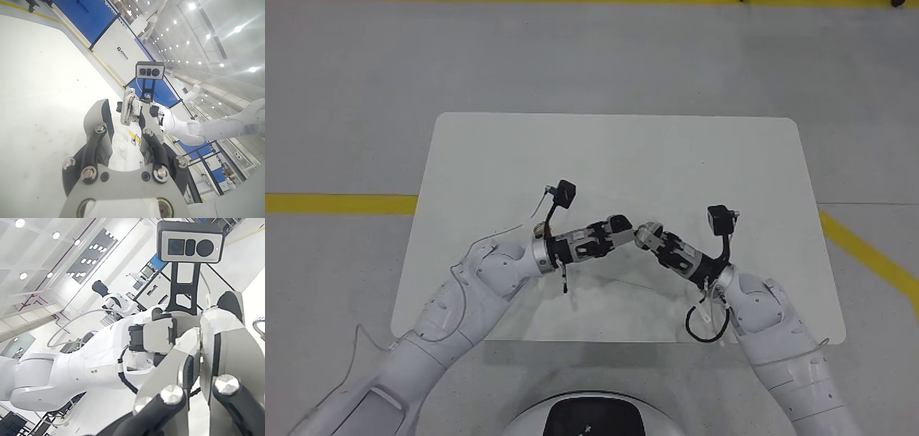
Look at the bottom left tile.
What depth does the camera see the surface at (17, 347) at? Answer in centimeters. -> 658.3 centimeters
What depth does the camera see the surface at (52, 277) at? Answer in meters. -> 6.712 meters
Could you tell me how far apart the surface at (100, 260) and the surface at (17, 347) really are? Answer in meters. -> 3.028 meters
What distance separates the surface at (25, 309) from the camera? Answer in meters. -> 6.870 meters
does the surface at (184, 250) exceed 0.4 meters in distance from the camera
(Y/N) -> N
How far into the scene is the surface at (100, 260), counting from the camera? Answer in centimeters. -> 649.1 centimeters
